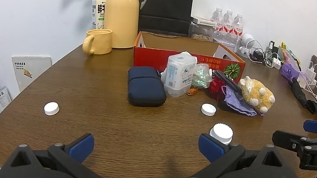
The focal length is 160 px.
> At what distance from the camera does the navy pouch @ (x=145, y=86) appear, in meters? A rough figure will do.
0.33 meters
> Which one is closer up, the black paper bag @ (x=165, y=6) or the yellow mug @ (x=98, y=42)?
The yellow mug
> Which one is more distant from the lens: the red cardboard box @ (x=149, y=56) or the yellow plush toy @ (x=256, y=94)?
The red cardboard box
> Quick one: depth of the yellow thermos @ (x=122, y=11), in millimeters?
550 millimeters
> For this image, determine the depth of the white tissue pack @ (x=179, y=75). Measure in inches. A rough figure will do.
13 inches
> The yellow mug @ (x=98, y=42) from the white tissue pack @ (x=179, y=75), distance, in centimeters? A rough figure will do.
33 centimeters
